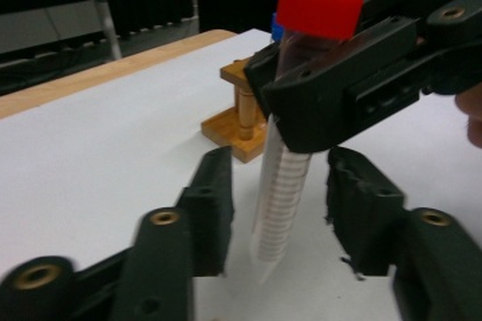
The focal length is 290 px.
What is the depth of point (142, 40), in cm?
212.6
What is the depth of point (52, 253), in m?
0.203
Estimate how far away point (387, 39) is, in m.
0.072
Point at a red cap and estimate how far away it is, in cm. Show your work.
Pixel: (320, 18)
Endpoints: (277, 19), (358, 19)
Size in the image = 358 - 277 = 81 px
Actual size ≈ 2.0 cm
Depth = focal length × actual size / size in the image = 290 × 2.0 / 81 = 7.2 cm
